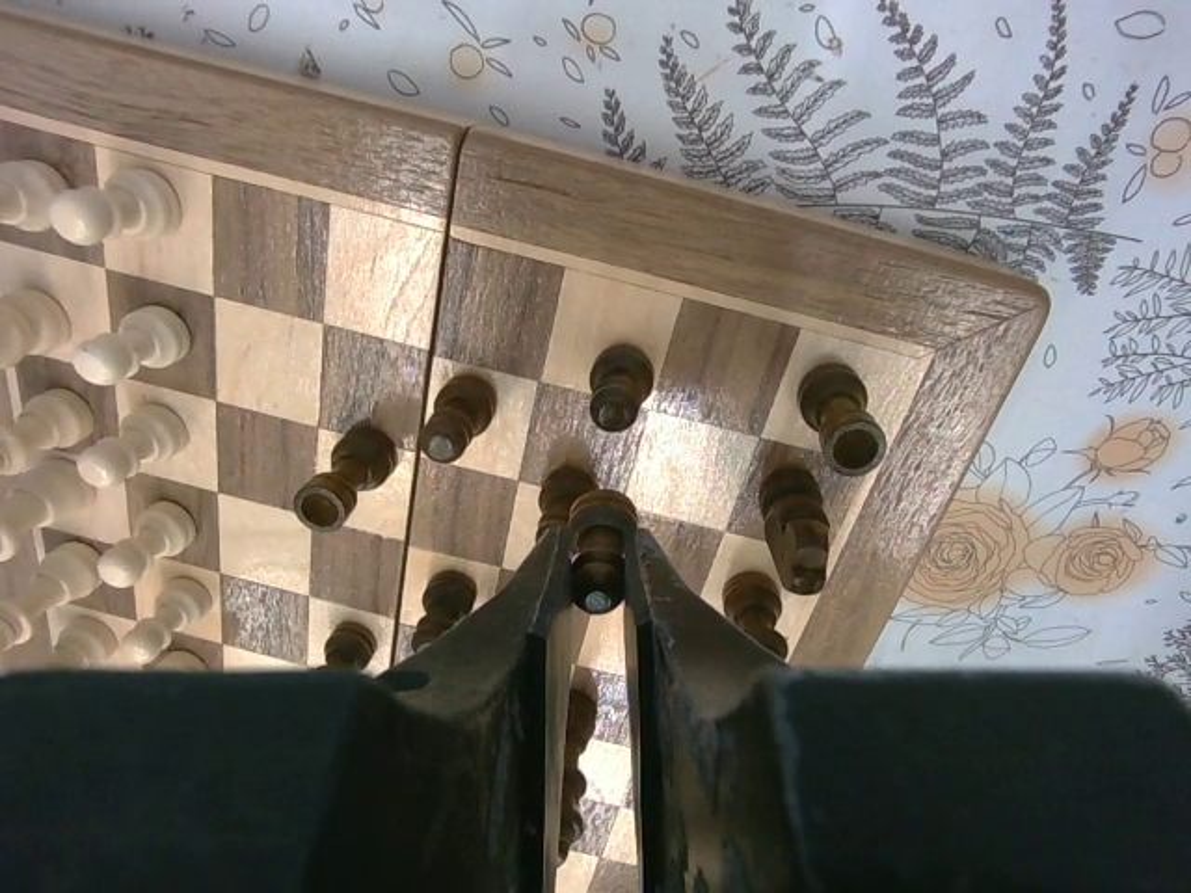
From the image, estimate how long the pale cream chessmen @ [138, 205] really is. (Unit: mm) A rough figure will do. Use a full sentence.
The overall length of the pale cream chessmen @ [138, 205] works out to 28 mm.
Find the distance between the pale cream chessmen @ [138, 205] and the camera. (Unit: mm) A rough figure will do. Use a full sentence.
From where the picture was taken, the pale cream chessmen @ [138, 205] is about 169 mm away.
